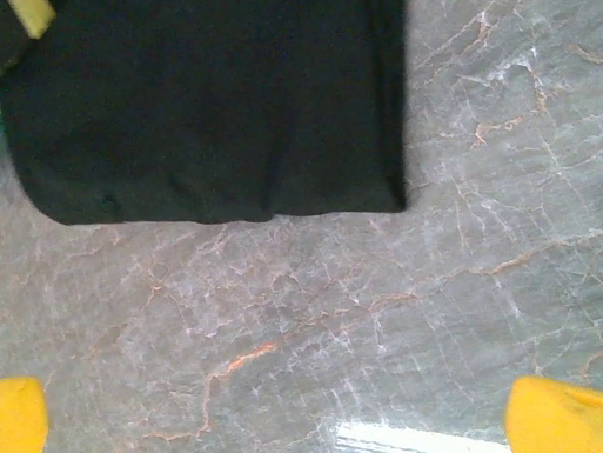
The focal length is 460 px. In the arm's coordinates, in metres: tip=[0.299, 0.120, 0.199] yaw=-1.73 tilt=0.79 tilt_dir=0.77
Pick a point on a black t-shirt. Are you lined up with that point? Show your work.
Black t-shirt: pixel (213, 85)
Spot straight below the gripper: (498, 288)
Error right in the picture ≈ -0.151 m
Error up in the picture ≈ 0.120 m
Picture right, in the arm's axes = (cos(yaw), sin(yaw)) = (cos(-1.73), sin(-1.73)) = (-0.159, -0.987)
Picture up, in the arm's axes = (-sin(yaw), cos(yaw)) = (0.987, -0.159)
Move = error right × picture right + error up × picture up = -0.151 × (-0.159, -0.987) + 0.120 × (0.987, -0.159) = (0.142, 0.130) m
Target = tip + move = (0.299, 0.120) + (0.142, 0.130) = (0.441, 0.250) m
Length of the move = √(0.142² + 0.130²) = 0.193 m
Lined up (within 0.02 m)? 0.193 ≥ 0.02, so no
